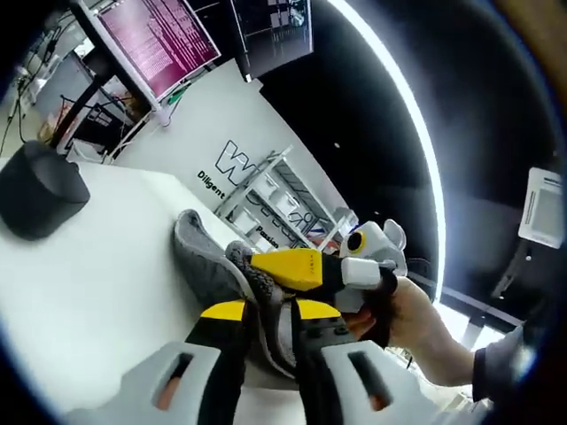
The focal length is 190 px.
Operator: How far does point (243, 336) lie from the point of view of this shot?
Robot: Roughly 0.2 ft from the viewpoint.
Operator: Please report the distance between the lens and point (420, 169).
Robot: Around 6.3 ft.
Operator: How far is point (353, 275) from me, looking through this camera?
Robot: Maybe 0.4 ft.
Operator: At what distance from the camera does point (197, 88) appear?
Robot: 6.7 ft or so.
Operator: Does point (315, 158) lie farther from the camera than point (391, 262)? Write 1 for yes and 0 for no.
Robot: 1
